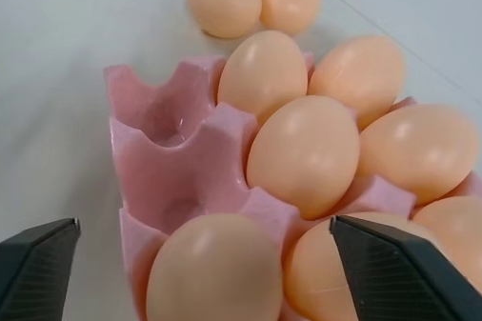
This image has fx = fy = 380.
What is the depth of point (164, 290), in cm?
9.5
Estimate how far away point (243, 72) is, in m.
0.144
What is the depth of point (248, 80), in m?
0.143
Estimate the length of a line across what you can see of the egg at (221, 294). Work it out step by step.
Actual span ~ 3.6 cm
Opposite edges: (147, 294), (282, 294)
Span in the image = 282 - 147 = 135 px
